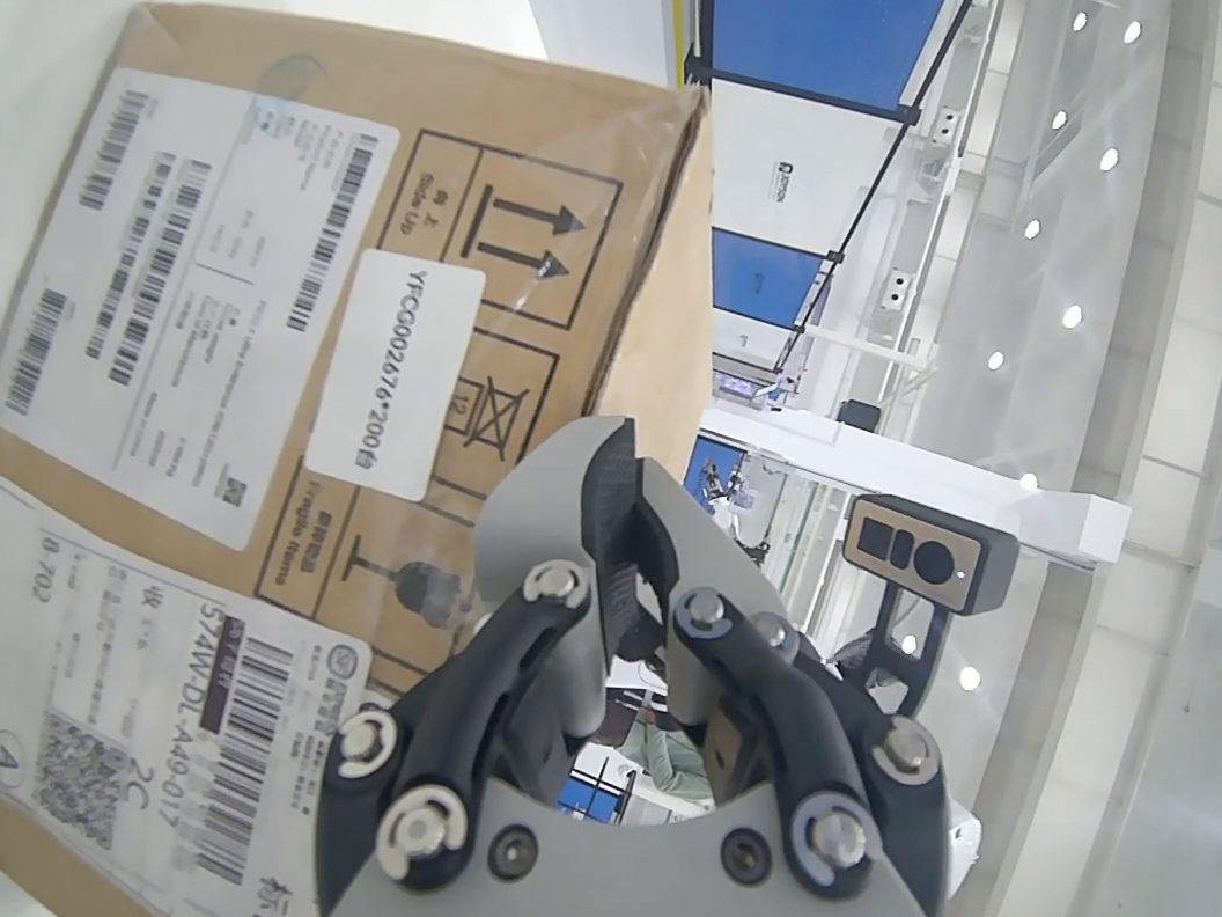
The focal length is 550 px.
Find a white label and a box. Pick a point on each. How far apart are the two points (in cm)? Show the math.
White label: at (208, 220), depth ≈ 12.1 cm
Box: at (326, 271), depth ≈ 11.6 cm
Gap in the image plane ≈ 3.4 cm
Depth gap = 12.1 − 11.6 = 0.5 cm
Distance = √(gap in the image plane² + depth gap²) = √(3.4² + 0.5²) = 3.4 cm
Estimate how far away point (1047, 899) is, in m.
3.315
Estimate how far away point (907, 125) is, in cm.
255.6
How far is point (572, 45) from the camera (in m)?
1.609
